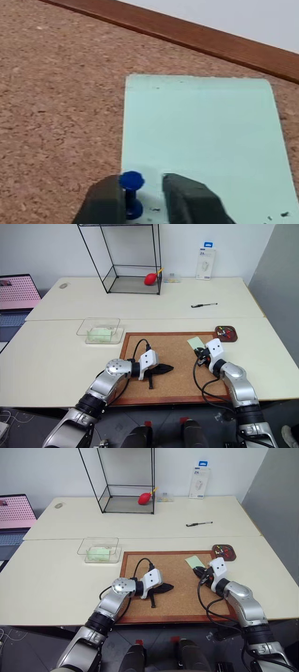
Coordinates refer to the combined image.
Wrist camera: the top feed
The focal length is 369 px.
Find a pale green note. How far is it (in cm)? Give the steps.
Location: (214, 154)
Edge pixels: (121, 158), (288, 165)
Size in the image = sqrt((288 - 121)^2 + (165 - 158)^2) = 167 px
True size ≈ 5.2 cm
Depth = focal length * true size / size in the image = 369 * 5.2 / 167 = 11.5 cm
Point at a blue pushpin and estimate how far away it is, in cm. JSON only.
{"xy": [130, 184], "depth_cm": 9.3}
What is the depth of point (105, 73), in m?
0.14
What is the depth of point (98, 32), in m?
0.17
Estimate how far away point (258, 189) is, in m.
0.11
